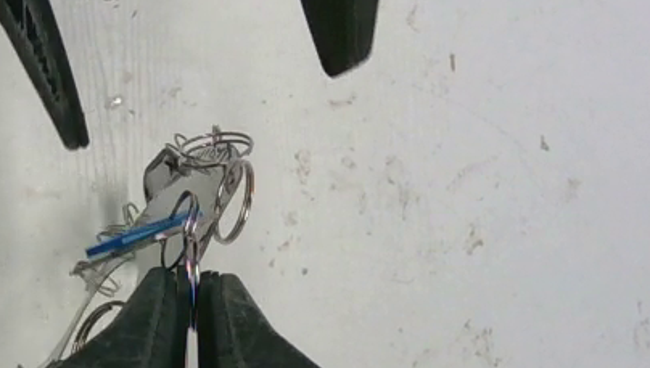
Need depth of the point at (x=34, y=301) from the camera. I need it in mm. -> 357 mm
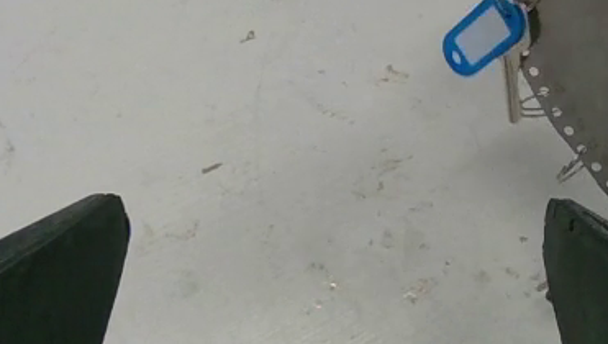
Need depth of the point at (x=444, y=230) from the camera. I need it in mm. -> 400 mm
